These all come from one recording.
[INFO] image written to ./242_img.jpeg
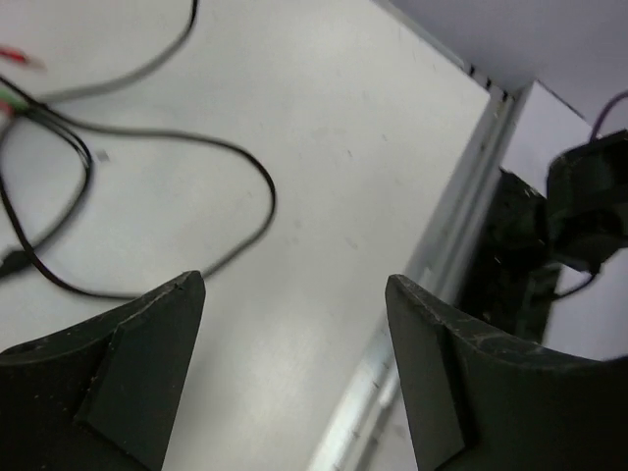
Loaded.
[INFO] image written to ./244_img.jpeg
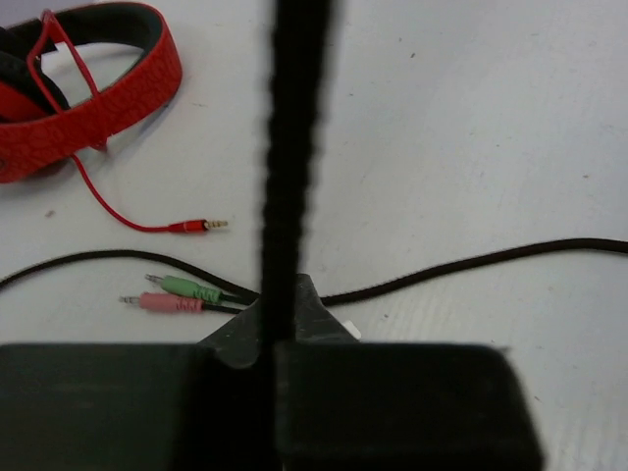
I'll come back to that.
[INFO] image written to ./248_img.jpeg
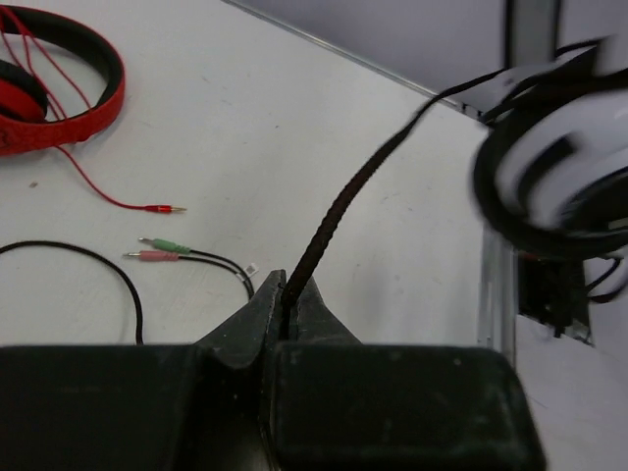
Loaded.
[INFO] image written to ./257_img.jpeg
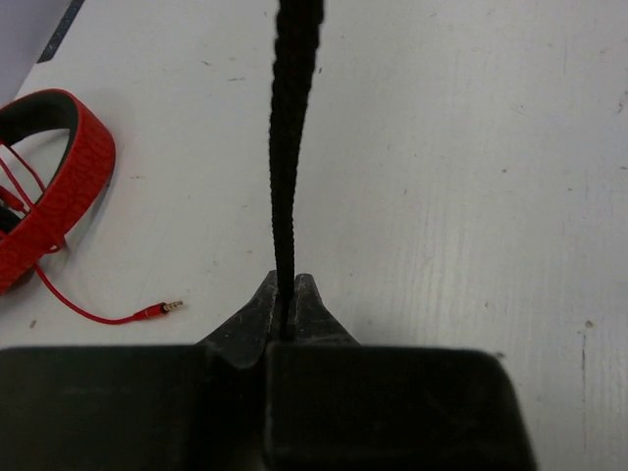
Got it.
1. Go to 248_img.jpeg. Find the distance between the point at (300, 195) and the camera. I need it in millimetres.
444mm
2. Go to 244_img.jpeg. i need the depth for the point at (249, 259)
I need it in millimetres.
199mm
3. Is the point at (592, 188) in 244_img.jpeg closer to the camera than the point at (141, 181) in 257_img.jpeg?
yep
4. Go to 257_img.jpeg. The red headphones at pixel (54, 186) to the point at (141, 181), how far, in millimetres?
55mm
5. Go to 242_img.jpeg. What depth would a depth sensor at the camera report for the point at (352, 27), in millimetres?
462mm
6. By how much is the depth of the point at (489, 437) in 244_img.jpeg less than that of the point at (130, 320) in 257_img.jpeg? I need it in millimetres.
202mm
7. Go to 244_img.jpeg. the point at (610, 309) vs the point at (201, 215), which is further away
the point at (201, 215)
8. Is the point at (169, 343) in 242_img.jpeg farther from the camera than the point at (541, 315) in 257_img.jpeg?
nope
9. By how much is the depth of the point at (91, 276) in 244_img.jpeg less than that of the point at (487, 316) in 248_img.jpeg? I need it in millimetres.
224mm
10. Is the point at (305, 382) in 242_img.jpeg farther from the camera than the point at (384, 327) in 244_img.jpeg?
yep
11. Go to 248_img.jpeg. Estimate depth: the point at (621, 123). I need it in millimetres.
147mm
